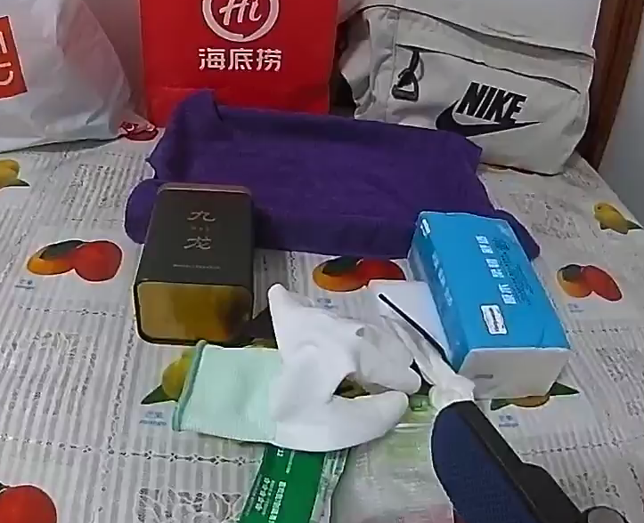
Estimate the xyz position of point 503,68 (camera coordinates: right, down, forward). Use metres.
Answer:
(0.238, -0.237, 0.636)

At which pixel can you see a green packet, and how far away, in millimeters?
(290, 520), 291 millimeters

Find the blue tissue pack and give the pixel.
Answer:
[488,291]

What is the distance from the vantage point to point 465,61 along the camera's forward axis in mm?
625

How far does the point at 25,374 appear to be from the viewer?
33.6 cm

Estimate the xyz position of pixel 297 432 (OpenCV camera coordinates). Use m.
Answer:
(-0.011, 0.097, 0.302)

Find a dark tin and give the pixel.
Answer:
[196,255]

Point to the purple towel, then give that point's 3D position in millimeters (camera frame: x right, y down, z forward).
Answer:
(322, 172), at (2, -98, 598)

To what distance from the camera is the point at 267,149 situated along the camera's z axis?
619 millimetres

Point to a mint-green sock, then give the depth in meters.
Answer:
(227,385), 0.324 meters

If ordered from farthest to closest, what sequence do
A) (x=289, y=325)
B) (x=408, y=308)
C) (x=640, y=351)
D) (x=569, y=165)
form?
(x=569, y=165) > (x=640, y=351) > (x=408, y=308) > (x=289, y=325)

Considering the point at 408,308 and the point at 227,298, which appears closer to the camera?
the point at 227,298

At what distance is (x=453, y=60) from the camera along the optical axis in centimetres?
62.3

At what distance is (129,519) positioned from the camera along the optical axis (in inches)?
10.82

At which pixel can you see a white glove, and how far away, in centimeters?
[330,370], 29.5 centimeters

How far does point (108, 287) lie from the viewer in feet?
1.365

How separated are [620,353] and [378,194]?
0.977 ft

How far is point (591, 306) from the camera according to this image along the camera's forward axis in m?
0.495

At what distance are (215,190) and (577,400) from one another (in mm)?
341

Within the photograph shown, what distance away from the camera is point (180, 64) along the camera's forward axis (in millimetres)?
596

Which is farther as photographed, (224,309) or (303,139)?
(303,139)

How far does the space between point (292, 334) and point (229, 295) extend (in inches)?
2.58

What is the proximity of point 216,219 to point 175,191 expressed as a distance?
2.01 inches
